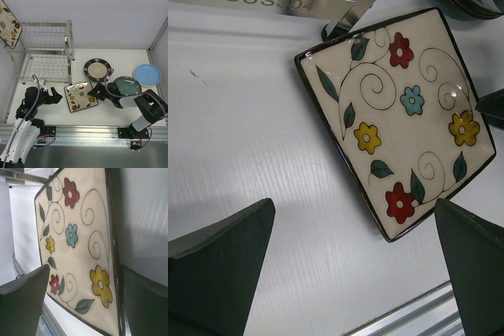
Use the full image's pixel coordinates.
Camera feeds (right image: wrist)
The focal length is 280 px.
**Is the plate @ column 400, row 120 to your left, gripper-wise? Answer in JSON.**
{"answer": false}

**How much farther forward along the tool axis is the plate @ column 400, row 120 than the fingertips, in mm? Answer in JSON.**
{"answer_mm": 166}

